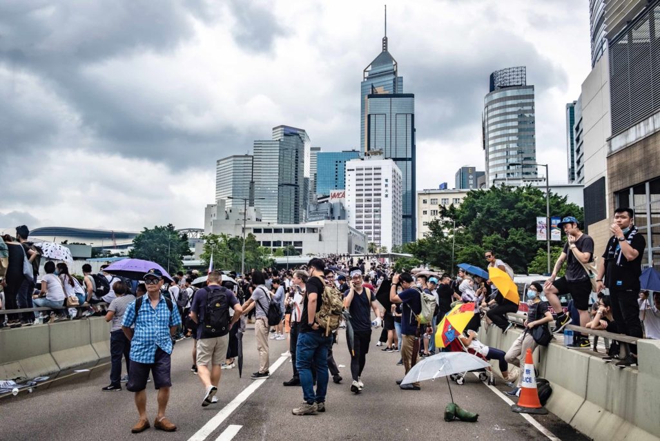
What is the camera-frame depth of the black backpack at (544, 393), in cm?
828.9
